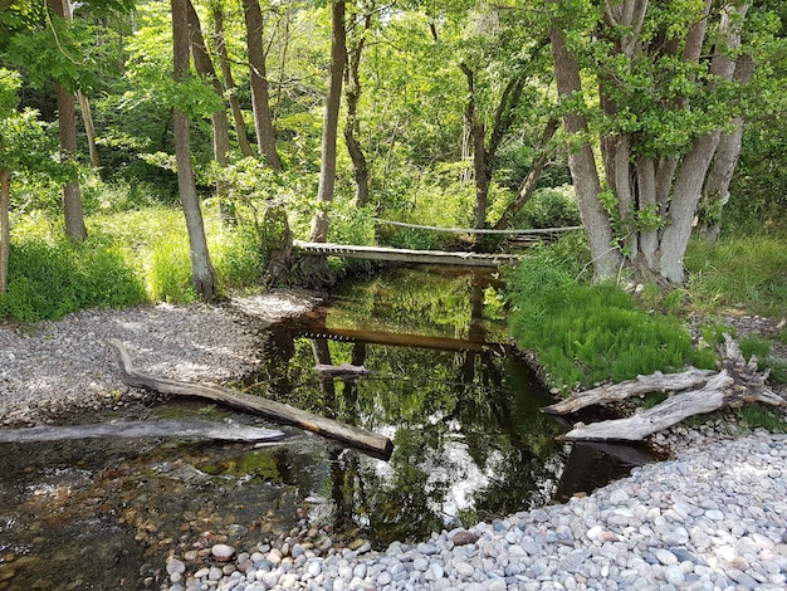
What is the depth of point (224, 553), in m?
2.949
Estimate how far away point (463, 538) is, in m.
2.992
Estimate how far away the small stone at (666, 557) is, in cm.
248.2
